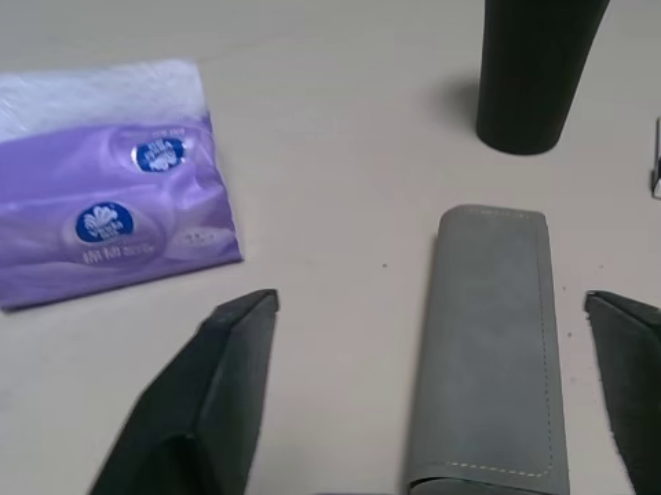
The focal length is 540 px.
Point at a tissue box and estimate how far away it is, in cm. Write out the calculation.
Location: (70, 212)
Edge pixels: (67, 113), (106, 289)
Span in pixels = √((106 - 67)² + (289 - 113)²) = 180 px
Actual span ≈ 8.7 cm
Depth = focal length · actual span / span in pixels = 540 · 8.7 / 180 = 26.1 cm
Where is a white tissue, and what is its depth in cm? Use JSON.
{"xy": [6, 106], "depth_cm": 24.8}
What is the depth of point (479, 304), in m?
0.24
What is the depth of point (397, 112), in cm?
41.2
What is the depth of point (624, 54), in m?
0.50
